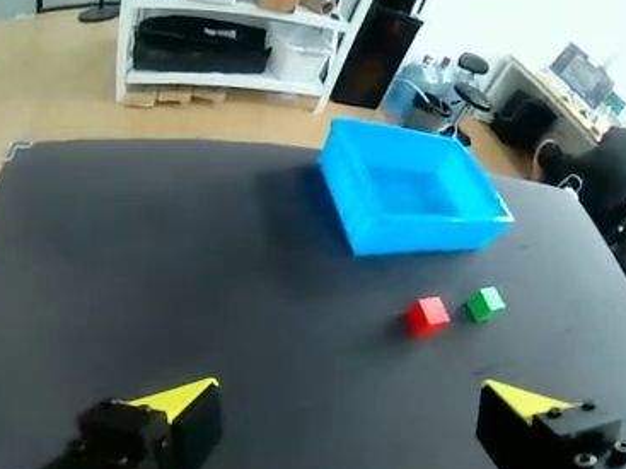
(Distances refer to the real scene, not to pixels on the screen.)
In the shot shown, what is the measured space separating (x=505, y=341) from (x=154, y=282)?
1.307ft

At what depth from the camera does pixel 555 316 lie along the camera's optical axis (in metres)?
0.443

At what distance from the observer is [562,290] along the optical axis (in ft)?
1.605

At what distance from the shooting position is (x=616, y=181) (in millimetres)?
1395

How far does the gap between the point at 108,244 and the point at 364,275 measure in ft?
0.876

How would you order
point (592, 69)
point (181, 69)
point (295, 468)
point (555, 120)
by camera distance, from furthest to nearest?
point (555, 120) → point (592, 69) → point (181, 69) → point (295, 468)

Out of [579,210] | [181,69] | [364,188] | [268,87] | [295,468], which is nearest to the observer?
[295,468]

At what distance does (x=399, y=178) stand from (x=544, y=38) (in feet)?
9.318

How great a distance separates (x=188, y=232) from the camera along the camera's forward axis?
35.0 cm

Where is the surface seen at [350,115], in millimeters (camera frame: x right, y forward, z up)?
(216, 2083, 724)

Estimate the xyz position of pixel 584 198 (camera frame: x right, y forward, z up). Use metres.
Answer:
(1.484, 1.564, 0.224)

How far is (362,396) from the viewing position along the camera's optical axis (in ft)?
0.957

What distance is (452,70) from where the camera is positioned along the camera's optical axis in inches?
87.98

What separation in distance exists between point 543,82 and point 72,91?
3.093m

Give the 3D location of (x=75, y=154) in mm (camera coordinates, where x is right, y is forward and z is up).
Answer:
(-288, 358, 100)

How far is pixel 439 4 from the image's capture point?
1905mm

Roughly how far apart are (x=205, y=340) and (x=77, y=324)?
116 millimetres

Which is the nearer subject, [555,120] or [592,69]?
[592,69]

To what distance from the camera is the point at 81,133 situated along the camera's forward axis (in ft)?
4.459

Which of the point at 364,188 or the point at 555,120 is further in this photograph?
the point at 555,120

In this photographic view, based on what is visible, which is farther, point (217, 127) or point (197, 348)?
point (217, 127)

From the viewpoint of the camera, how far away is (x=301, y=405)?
27.3cm

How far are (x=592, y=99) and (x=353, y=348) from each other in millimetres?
2953
